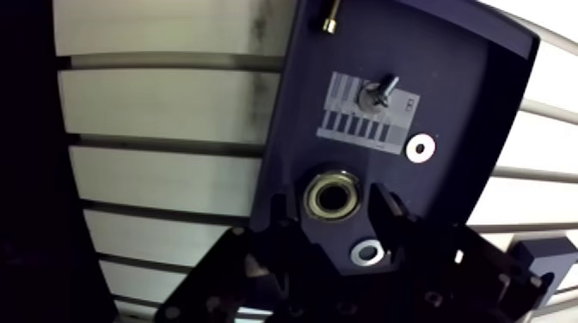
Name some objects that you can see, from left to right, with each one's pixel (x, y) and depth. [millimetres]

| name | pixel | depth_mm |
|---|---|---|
| brass screw | [329, 24] | 140 |
| metal washer | [366, 102] | 164 |
| metal bolt | [384, 89] | 156 |
| metal washer | [427, 141] | 173 |
| dark blue tray | [464, 68] | 155 |

